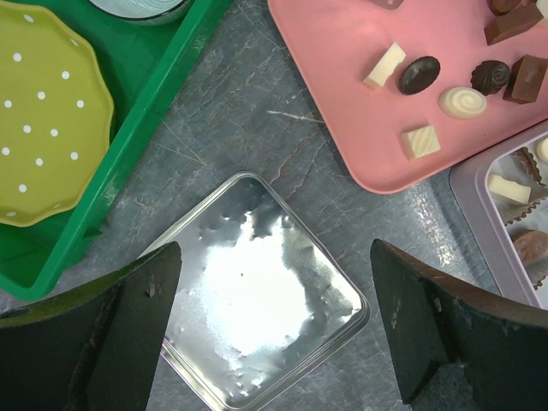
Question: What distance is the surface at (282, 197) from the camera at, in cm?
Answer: Roughly 31.3 cm.

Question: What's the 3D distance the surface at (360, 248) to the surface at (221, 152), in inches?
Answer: Roughly 6.2 in.

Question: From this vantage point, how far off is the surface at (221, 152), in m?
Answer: Roughly 0.313 m.

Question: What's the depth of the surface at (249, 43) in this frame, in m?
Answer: Roughly 0.302 m.

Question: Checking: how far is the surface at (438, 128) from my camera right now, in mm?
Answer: Roughly 297 mm.

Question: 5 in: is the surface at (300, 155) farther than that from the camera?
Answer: Yes.

